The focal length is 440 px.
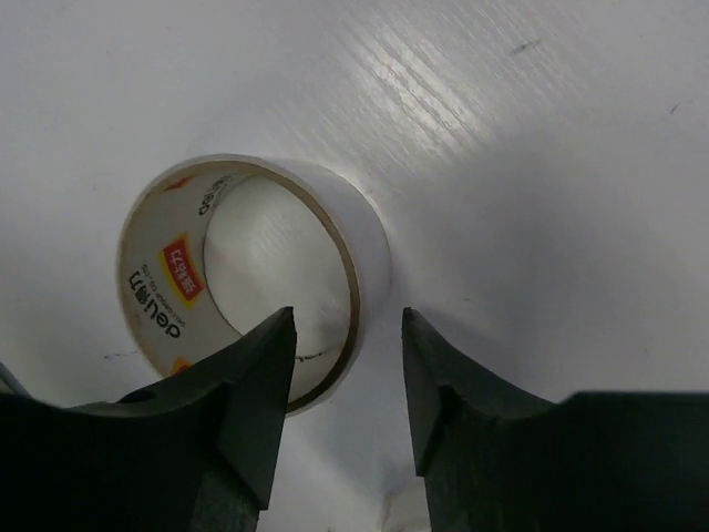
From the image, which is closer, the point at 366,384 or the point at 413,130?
the point at 413,130

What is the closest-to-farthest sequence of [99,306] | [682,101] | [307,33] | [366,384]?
1. [682,101]
2. [307,33]
3. [366,384]
4. [99,306]

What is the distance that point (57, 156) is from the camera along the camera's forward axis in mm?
185

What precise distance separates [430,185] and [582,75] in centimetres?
5.9

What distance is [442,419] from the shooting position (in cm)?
6.8

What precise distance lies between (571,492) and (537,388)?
137 mm

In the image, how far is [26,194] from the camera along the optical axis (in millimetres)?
193

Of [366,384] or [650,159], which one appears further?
[366,384]

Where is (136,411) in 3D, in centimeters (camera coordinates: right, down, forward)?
(-3.2, 2.1, 6.1)

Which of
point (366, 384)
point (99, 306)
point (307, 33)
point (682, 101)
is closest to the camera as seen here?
point (682, 101)

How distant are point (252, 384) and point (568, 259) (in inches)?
4.44

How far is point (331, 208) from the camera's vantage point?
122 millimetres

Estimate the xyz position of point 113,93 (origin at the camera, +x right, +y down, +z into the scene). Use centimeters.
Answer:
(-10.1, -6.8, 17.4)

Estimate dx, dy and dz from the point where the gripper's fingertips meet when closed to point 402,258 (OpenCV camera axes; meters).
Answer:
(0.020, -0.021, 0.012)

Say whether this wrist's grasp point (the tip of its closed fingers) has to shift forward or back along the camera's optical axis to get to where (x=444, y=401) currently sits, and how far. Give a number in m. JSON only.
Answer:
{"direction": "back", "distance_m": 0.075}

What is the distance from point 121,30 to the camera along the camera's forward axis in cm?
16.8

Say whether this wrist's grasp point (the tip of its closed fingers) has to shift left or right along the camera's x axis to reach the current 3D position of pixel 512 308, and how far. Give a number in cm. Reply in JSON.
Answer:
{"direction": "right", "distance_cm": 5.9}

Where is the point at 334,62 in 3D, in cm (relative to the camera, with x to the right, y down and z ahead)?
(-1.1, -7.1, 15.3)

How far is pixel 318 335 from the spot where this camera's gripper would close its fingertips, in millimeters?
30

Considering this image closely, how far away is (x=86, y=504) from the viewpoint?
44 millimetres

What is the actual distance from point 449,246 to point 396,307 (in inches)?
1.20

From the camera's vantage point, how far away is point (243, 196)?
0.170 m

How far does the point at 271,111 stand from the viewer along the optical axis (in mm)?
161

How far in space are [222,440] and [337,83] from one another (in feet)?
0.409

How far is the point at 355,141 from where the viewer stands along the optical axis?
15.7 centimetres

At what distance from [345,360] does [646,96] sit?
0.123m
